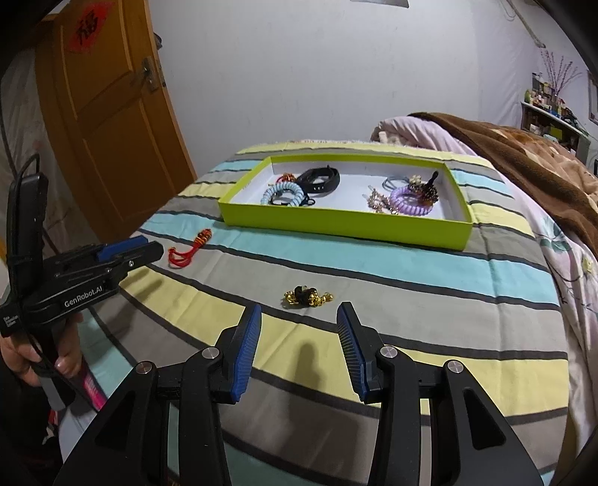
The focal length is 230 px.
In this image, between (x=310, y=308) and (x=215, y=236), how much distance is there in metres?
0.155

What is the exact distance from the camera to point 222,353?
0.251 feet

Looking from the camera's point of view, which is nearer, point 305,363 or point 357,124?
point 305,363

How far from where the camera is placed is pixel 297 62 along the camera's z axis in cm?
92.9

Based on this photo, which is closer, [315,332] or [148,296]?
[315,332]

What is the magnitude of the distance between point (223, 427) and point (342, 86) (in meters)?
1.424

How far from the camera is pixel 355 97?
108.2cm

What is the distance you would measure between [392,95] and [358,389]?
150.6cm

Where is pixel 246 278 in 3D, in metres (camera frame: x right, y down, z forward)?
(-0.046, 0.025, 0.208)

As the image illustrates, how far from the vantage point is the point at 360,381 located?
6.8cm

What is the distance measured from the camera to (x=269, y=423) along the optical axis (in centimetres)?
11.2

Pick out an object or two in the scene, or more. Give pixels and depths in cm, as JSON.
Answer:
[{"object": "gold charm", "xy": [307, 296], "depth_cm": 17.1}]

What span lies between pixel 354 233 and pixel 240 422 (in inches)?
7.33

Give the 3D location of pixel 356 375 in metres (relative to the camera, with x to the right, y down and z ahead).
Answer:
(0.022, 0.046, 0.074)

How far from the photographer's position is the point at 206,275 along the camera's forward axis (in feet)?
0.721

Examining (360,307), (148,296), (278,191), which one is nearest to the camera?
(360,307)

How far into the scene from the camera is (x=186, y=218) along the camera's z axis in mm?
311

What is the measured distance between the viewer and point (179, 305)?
195 millimetres
